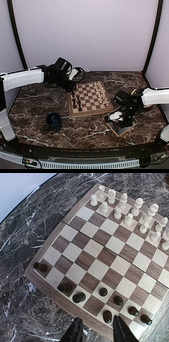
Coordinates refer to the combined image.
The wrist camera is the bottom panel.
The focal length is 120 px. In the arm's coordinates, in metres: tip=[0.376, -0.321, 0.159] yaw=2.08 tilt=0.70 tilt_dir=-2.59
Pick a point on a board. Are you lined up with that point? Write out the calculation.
Board: at (107, 258)
Where the gripper would land if it went straight down: (100, 306)
Error right in the image: about 0.016 m
Error up in the image: about 0.088 m
Image right, in the arm's axes = (cos(yaw), sin(yaw)) = (cos(2.08), sin(2.08)) = (-0.487, 0.873)
Image up, in the arm's axes = (-sin(yaw), cos(yaw)) = (-0.873, -0.487)
Move = error right * image right + error up * image up = 0.016 * (-0.487, 0.873) + 0.088 * (-0.873, -0.487) = (-0.085, -0.029) m
Goal = tip + move = (0.376, -0.321) + (-0.085, -0.029) = (0.291, -0.350) m
Length of the move = sqrt((-0.085)^2 + (-0.029)^2) = 0.090 m
Lined up (within 0.02 m)? 0.090 >= 0.02, so no
